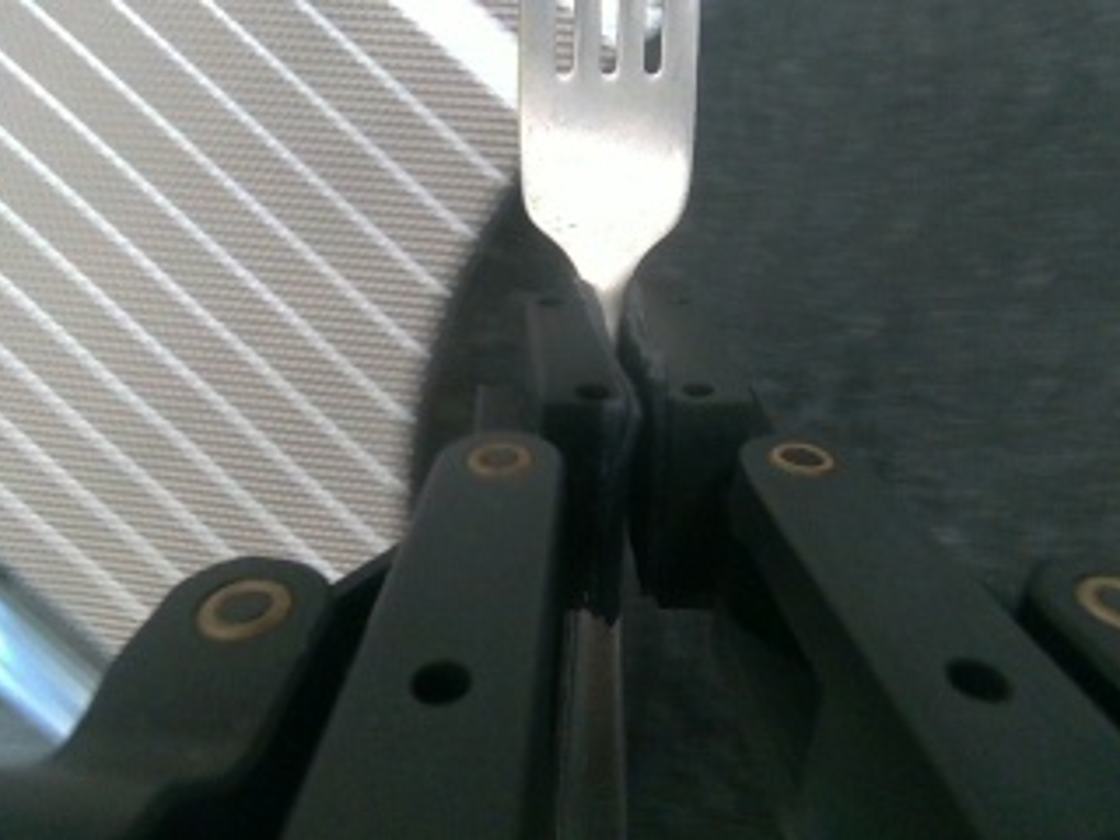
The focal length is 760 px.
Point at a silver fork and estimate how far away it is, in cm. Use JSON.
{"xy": [603, 120], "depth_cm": 11.3}
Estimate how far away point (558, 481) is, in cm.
7.8
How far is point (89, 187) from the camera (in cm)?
16.2
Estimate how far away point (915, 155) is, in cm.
13.5
